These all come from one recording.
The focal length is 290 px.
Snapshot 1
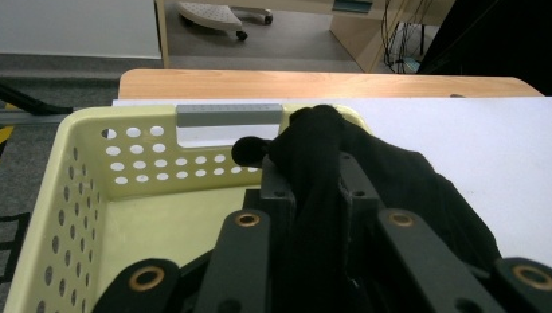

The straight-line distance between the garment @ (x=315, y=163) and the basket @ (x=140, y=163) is 0.182m.
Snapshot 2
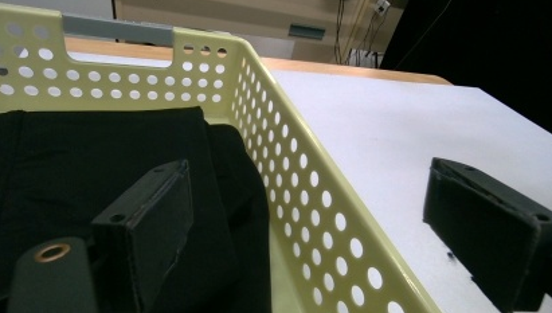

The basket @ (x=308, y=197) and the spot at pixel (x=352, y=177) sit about 0.131m from each other.
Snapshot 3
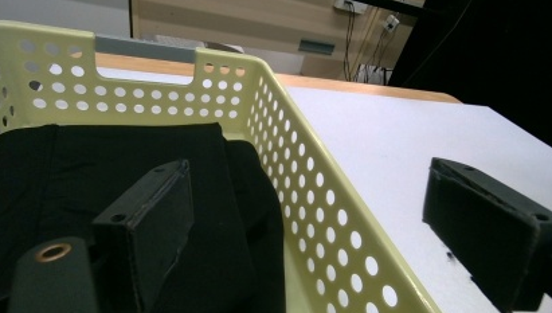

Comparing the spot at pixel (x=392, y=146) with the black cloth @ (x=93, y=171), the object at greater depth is the spot at pixel (x=392, y=146).
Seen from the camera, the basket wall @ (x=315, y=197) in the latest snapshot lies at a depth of 0.186m.
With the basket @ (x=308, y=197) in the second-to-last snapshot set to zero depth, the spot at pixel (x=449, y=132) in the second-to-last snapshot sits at 0.256m.
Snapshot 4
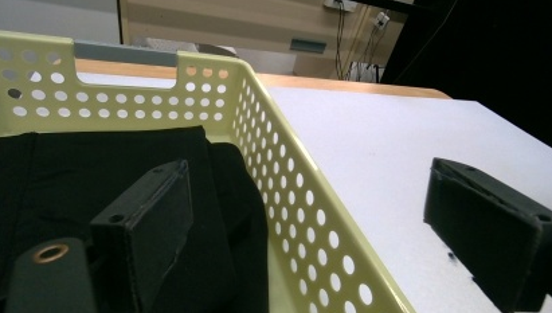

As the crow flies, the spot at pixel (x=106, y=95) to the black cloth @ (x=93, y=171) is 0.091m.
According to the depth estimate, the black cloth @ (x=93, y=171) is 0.198m from the camera.
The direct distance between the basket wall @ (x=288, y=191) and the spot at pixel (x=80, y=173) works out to 0.139m.
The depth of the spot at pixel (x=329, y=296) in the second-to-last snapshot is 0.167m.
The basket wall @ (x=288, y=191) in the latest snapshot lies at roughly 0.196m from the camera.
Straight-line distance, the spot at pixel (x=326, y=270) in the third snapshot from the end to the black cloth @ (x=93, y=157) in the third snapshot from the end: 0.160m.
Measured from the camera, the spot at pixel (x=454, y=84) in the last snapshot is 1.385m away.
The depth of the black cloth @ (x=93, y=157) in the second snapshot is 0.187m.
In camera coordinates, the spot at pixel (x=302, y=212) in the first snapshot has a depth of 0.079m.
